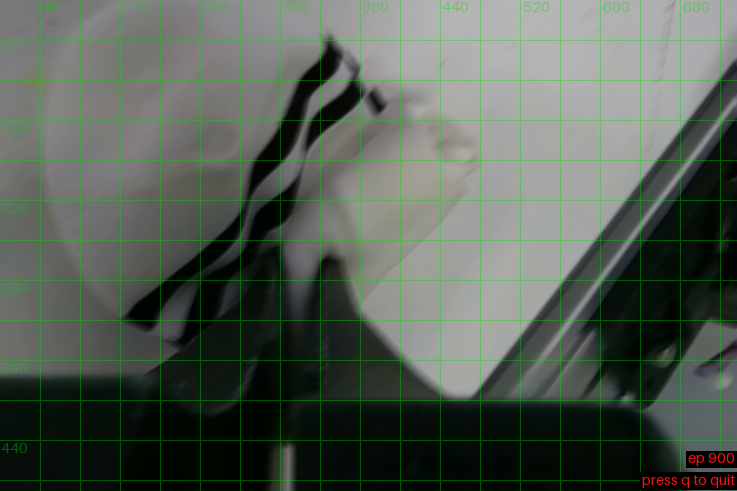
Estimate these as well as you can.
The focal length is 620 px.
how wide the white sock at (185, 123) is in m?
0.087 m.
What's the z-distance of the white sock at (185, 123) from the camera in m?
0.133 m.
